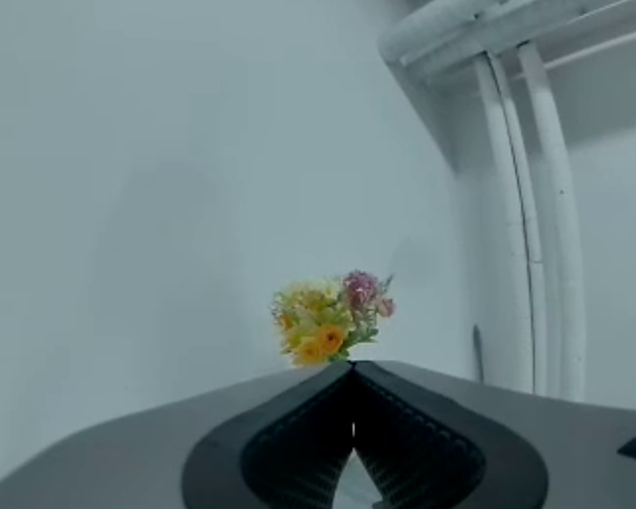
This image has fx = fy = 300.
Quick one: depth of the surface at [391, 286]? It's about 94.2 centimetres away.
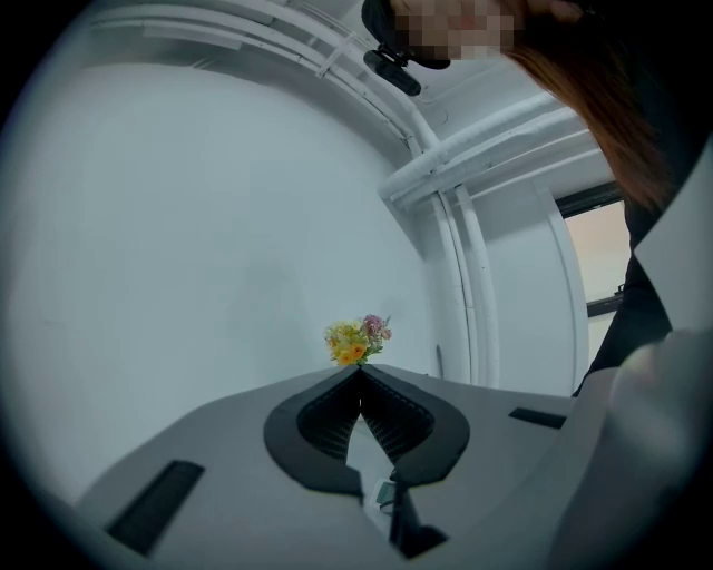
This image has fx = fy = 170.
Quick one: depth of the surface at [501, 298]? It's about 93.8 centimetres away.
